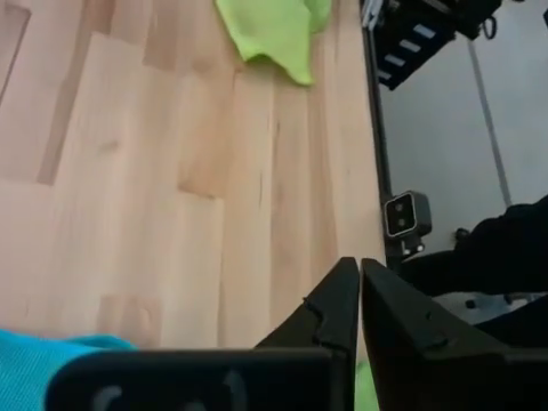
1. does the tool need to go right to center on the teal towel at (8,363)
Return a boolean.
false
2. In which lateral direction, left or right, does the green cloth at (272,26) sit relative to the gripper?
left
3. Based on the hand-eye camera, up or down to aim at the teal towel at (8,363)?
down
4. If the hand keeps moving straight where it points, how far until the fingertips are level with the green cloth at (272,26)?
~39.9cm
